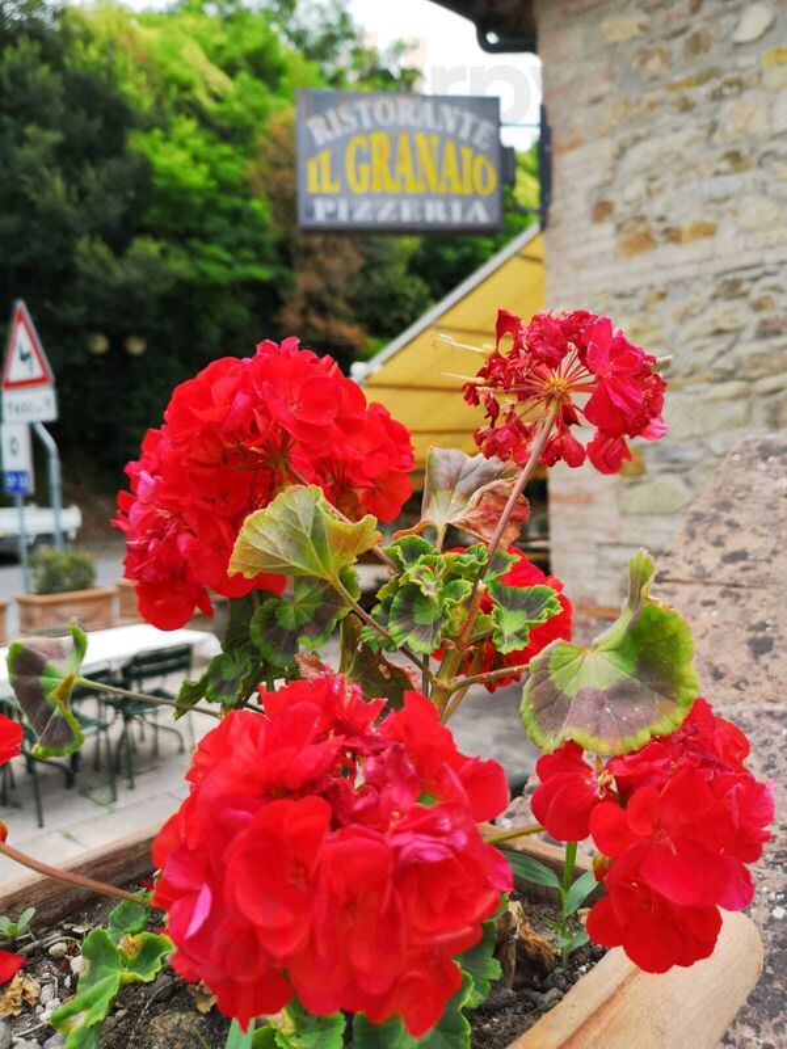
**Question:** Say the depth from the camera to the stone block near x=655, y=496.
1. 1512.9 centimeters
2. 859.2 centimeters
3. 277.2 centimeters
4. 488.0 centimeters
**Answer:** 4

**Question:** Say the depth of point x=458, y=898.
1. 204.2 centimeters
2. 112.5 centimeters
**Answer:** 1

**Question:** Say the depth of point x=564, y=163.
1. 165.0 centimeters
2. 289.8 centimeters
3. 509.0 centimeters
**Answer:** 3

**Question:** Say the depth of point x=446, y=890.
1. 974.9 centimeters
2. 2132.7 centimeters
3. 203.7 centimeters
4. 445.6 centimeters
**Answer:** 3

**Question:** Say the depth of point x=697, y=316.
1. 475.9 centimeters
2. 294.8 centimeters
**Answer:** 1

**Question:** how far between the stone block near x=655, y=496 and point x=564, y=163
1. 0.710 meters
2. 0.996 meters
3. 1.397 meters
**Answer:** 3

